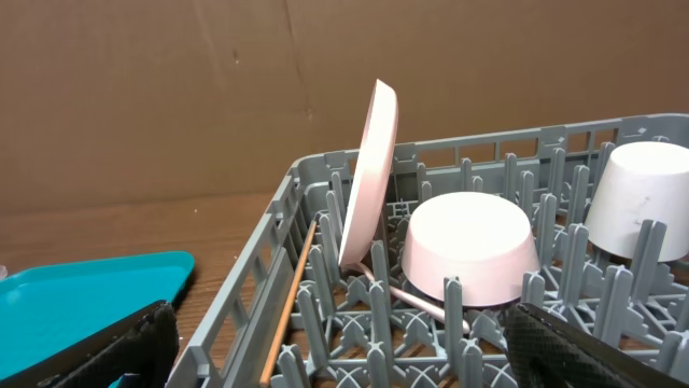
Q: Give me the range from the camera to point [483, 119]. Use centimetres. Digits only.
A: 56.4
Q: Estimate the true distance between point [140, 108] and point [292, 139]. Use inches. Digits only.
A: 11.1
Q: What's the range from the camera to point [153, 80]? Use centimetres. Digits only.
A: 60.0
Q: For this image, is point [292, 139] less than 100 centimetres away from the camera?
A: yes
